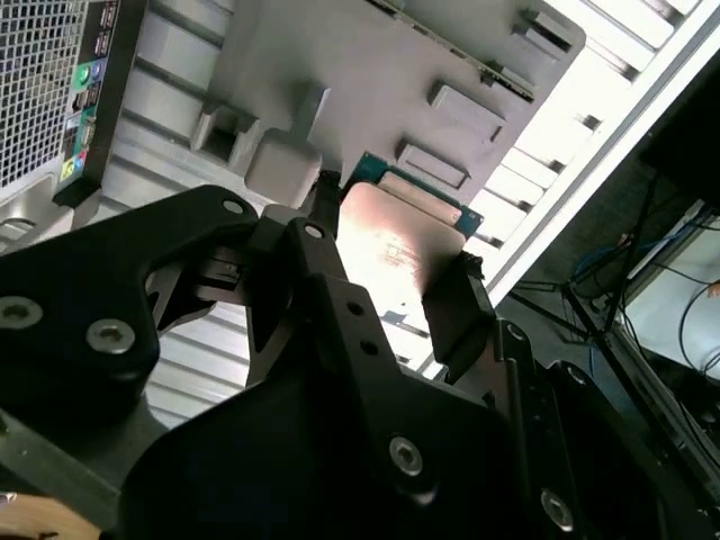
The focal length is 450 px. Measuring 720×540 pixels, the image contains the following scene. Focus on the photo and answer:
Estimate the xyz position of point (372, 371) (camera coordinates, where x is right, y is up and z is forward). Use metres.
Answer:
(0.002, -0.017, 0.073)

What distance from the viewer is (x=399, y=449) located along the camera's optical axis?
0.207 feet

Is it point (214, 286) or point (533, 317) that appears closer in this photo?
point (214, 286)

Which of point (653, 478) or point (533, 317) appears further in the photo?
point (533, 317)

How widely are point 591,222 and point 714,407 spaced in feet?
3.224

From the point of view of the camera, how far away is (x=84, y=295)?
0.067 metres

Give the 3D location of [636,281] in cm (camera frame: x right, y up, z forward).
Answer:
(79.4, -4.0, 126.4)

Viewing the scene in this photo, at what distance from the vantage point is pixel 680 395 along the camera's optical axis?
1661 mm

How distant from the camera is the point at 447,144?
0.338 m

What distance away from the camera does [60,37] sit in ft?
0.765

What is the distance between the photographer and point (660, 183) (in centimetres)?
124.4

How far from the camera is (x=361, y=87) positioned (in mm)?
316

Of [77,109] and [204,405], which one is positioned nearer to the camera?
[77,109]

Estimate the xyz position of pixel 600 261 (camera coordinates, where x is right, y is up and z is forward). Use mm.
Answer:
(696, 18, 1275)

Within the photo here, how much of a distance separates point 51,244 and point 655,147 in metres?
1.427

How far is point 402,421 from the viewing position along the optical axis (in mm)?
67

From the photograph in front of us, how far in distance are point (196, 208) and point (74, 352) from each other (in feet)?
0.154

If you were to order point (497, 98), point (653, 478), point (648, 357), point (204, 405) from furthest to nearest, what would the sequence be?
point (648, 357) > point (204, 405) > point (497, 98) > point (653, 478)

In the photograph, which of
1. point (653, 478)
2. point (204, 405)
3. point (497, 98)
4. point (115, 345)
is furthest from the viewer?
point (204, 405)

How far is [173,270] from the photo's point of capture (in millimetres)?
89

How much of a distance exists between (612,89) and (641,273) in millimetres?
1124

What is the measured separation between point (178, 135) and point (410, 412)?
0.333 metres

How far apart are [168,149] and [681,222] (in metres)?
1.148
